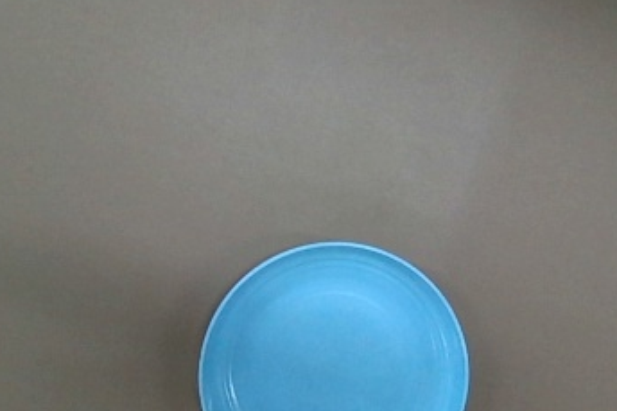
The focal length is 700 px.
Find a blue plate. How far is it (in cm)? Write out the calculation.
Location: (334, 356)
Opposite edges: (199, 376), (467, 376)
Size in the image = 467 - 199 = 268 px
True size ≈ 19.6 cm
Distance = focal length · true size / size in the image = 700 · 19.6 / 268 = 51.2 cm
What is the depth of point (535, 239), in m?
0.542
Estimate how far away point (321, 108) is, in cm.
53.0
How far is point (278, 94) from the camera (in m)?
0.528
